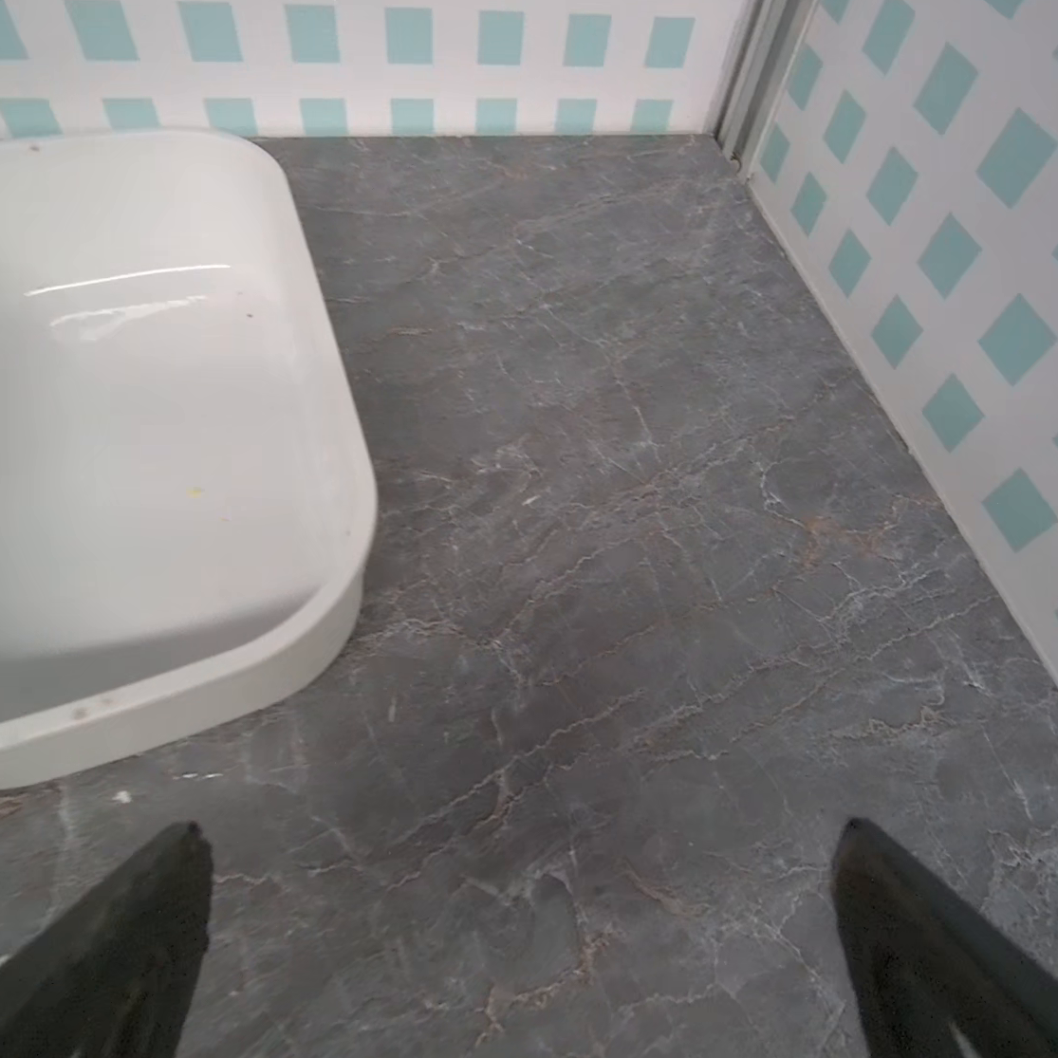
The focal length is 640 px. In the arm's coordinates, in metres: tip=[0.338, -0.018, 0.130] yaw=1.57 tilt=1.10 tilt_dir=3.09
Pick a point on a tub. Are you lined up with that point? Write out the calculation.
Tub: pixel (19, 738)
Going straight down, the gripper lands at: (475, 933)
Offset right in the picture: about -0.109 m
Offset up in the picture: about 0.032 m
Picture right, in the arm's axes = (cos(yaw), sin(yaw)) = (cos(1.57), sin(1.57)) = (0.001, 1.000)
Picture up, in the arm's axes = (-sin(yaw), cos(yaw)) = (-1.000, 0.001)
Move = offset right * picture right + offset up * picture up = -0.109 * (0.001, 1.000) + 0.032 * (-1.000, 0.001) = (-0.032, -0.109) m
Goal = tip + move = (0.338, -0.018) + (-0.032, -0.109) = (0.306, -0.127) m
Length of the move = sqrt((-0.032)^2 + (-0.109)^2) = 0.114 m
Lined up (within 0.02 m)? 0.114 >= 0.02, so no
